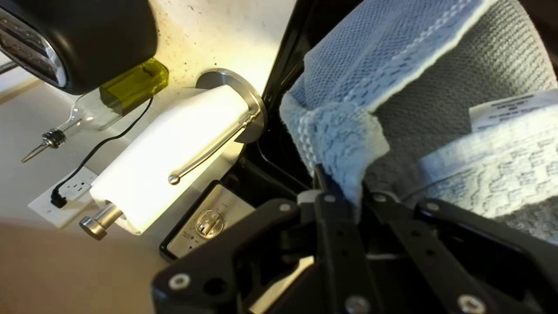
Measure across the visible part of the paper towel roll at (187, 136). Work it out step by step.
Actual span ~ 28.3 cm
Edges: (117, 207), (234, 90)
Span in the image = sqrt((234 - 117)**2 + (207 - 90)**2) = 165 px
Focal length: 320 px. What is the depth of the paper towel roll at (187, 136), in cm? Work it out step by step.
Distance from the camera = focal length * actual span / span in the image = 320 * 28.3 / 165 = 54.9 cm
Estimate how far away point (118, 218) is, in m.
0.491
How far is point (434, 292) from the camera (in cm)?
7.6
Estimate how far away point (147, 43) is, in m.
0.622
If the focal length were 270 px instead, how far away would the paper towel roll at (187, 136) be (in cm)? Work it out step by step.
Distance from the camera = focal length * actual span / span in the image = 270 * 28.3 / 165 = 46.3 cm
